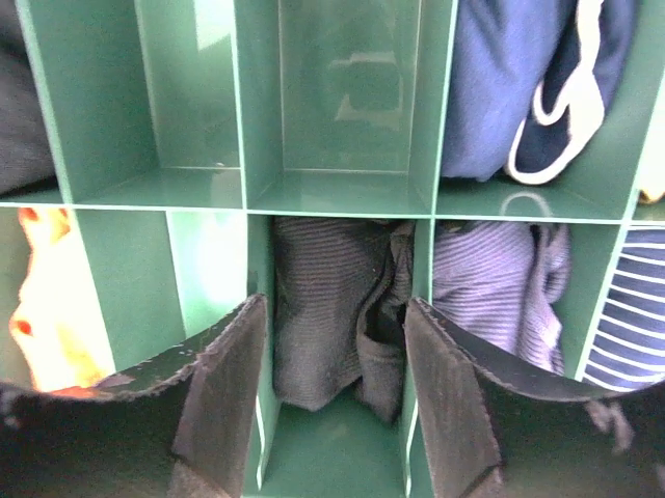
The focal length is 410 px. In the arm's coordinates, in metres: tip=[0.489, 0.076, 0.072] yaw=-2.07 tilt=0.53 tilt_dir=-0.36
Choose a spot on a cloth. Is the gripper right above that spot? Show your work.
Cloth: at (627, 357)
Where the gripper would land: (335, 286)
Error right in the image ≈ 0.107 m
Error up in the image ≈ -0.017 m
Image right, in the arm's axes = (cos(yaw), sin(yaw)) = (cos(-2.07), sin(-2.07)) = (-0.479, -0.878)
Image up, in the arm's axes = (-sin(yaw), cos(yaw)) = (0.878, -0.479)
Move = error right · image right + error up · image up = 0.107 · (-0.479, -0.878) + (-0.017) · (0.878, -0.479) = (-0.066, -0.086) m
Target = tip + move = (0.489, 0.076) + (-0.066, -0.086) = (0.423, -0.010) m
Length of the move = √((-0.066)² + (-0.086)²) = 0.108 m
Lined up (within 0.02 m)? 0.108 ≥ 0.02, so no
